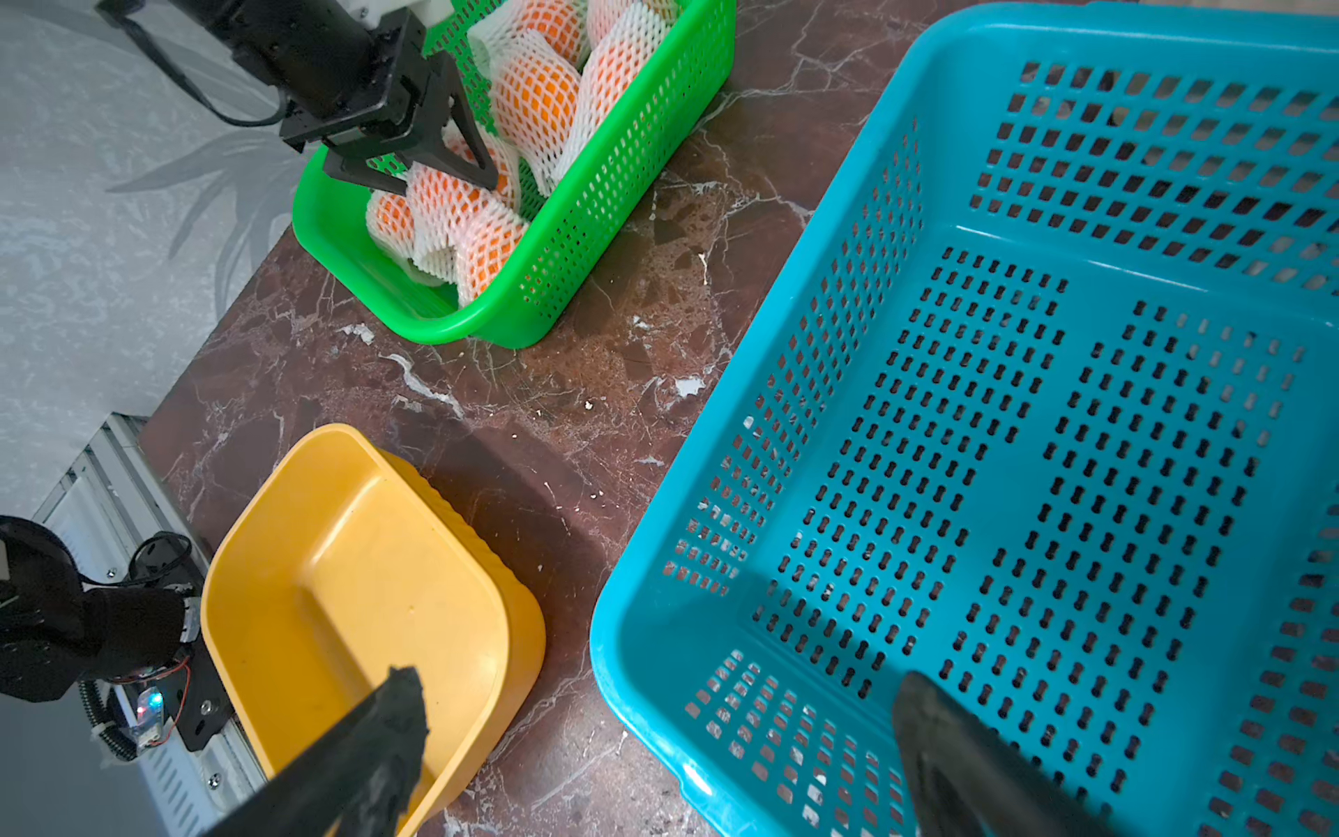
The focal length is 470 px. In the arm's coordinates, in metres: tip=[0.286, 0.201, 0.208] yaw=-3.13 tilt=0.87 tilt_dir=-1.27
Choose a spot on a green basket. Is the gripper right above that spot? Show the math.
Green basket: pixel (662, 91)
Where the gripper would land: (765, 640)
Offset right in the picture ≈ -0.037 m
Offset up in the picture ≈ 0.325 m
Picture right, in the arm's axes = (cos(yaw), sin(yaw)) = (cos(-3.13), sin(-3.13)) = (-1.000, -0.012)
Picture up, in the arm's axes = (-sin(yaw), cos(yaw)) = (0.012, -1.000)
Move = offset right * picture right + offset up * picture up = -0.037 * (-1.000, -0.012) + 0.325 * (0.012, -1.000) = (0.041, -0.325) m
Goal = tip + move = (0.286, 0.201) + (0.041, -0.325) = (0.327, -0.124) m
Distance to move = sqrt(0.041^2 + (-0.325)^2) = 0.328 m
Lined up (within 0.02 m)? 0.328 >= 0.02, so no
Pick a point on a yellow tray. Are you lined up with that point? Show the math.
Yellow tray: pixel (356, 582)
Where the gripper would land: (765, 640)
Offset right in the picture ≈ -0.312 m
Offset up in the picture ≈ 0.032 m
Picture right, in the arm's axes = (cos(yaw), sin(yaw)) = (cos(-3.13), sin(-3.13)) = (-1.000, -0.012)
Picture up, in the arm's axes = (-sin(yaw), cos(yaw)) = (0.012, -1.000)
Move = offset right * picture right + offset up * picture up = -0.312 * (-1.000, -0.012) + 0.032 * (0.012, -1.000) = (0.312, -0.028) m
Goal = tip + move = (0.286, 0.201) + (0.312, -0.028) = (0.598, 0.173) m
Distance to move = sqrt(0.312^2 + (-0.028)^2) = 0.313 m
Lined up (within 0.02 m)? 0.313 >= 0.02, so no
